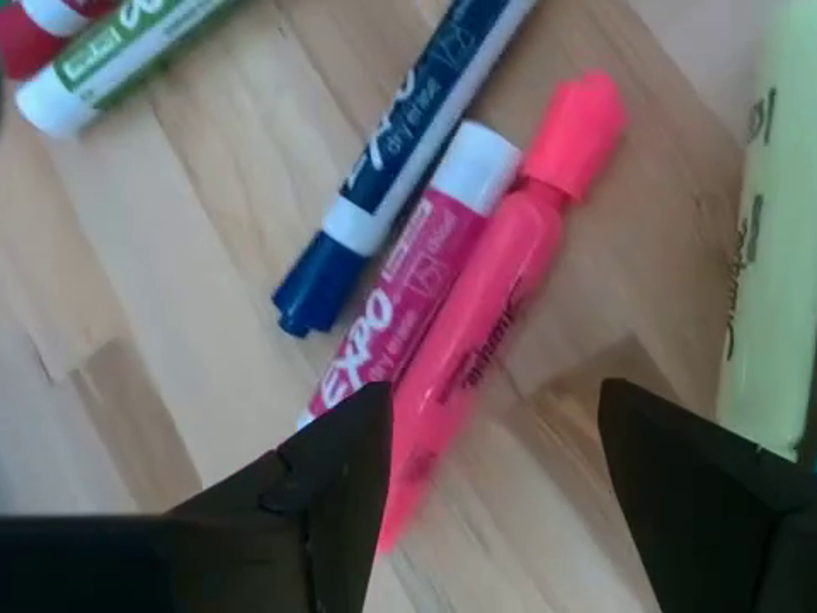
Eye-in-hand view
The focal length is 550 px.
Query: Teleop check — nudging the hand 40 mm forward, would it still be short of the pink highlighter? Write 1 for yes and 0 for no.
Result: 0
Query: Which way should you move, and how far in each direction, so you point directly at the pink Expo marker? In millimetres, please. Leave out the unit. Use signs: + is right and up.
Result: (-19, 18)
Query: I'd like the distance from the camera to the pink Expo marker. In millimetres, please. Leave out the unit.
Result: 133
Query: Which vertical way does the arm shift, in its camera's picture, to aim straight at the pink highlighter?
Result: up
